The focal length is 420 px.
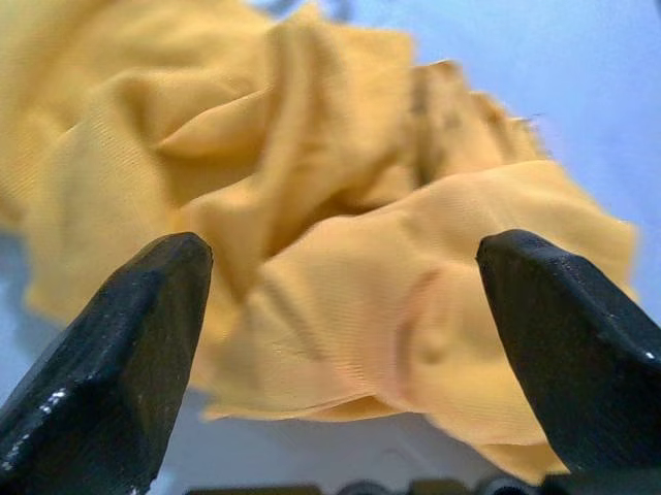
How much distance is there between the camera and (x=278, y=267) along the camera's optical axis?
114mm

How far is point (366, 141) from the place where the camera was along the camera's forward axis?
6.06 inches

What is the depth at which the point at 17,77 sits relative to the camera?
0.152 meters

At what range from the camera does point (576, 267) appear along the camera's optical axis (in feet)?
0.246

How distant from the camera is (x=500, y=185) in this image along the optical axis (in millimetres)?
145

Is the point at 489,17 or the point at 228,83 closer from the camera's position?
the point at 228,83

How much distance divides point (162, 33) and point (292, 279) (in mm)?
133

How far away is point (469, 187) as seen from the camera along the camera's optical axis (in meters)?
0.136

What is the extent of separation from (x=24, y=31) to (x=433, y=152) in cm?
17.4

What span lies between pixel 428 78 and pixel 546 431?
178 mm

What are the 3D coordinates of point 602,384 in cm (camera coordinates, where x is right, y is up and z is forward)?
(4.2, -2.1, 6.3)

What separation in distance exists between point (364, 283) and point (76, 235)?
0.081m

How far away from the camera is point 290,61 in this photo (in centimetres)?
14.7

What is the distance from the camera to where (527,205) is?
147 millimetres

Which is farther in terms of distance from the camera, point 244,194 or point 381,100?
point 381,100

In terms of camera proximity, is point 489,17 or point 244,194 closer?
point 244,194

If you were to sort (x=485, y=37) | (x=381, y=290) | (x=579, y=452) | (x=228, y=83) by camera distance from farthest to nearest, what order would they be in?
(x=485, y=37) > (x=228, y=83) > (x=381, y=290) > (x=579, y=452)

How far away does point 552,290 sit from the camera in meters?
0.075

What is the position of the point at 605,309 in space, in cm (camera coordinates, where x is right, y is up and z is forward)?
(4.4, -1.0, 6.6)

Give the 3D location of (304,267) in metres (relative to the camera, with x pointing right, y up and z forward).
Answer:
(-0.007, -0.007, 0.114)

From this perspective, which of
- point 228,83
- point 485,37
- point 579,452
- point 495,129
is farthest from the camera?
point 485,37

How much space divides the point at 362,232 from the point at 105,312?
7.1 centimetres

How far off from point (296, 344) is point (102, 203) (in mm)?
66
